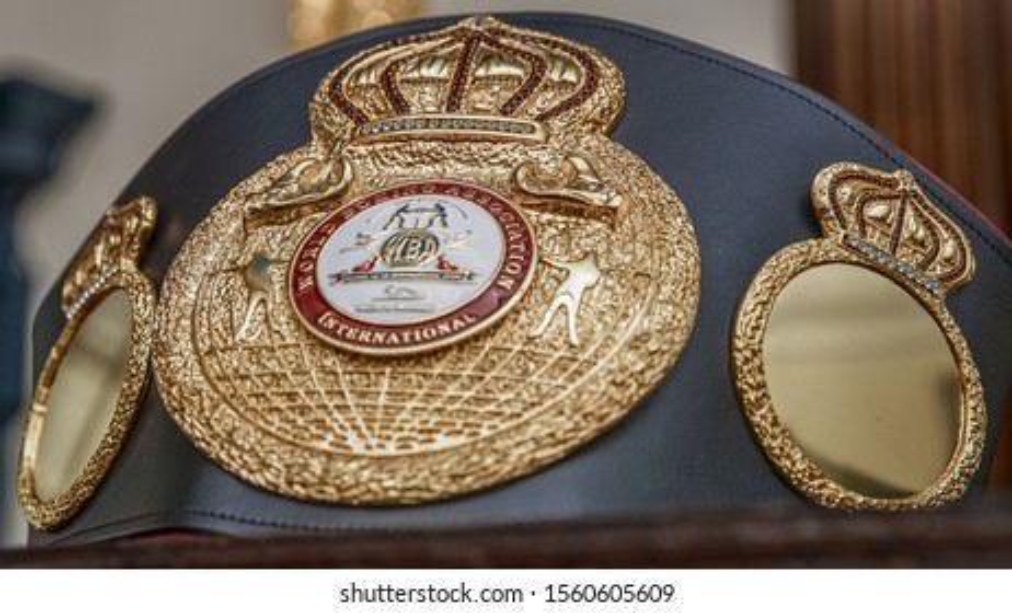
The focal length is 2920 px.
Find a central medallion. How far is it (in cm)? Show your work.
Location: (412, 268)
Endpoints: (292, 296), (533, 237)
Apparent size = √((533 - 292)² + (296 - 237)²) = 248 px
True size ≈ 8.8 cm
Depth = focal length · true size / apparent size = 2920 · 8.8 / 248 = 103.6 cm
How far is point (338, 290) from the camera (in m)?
1.038
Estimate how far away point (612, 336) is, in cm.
102.2
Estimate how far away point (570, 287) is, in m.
1.030
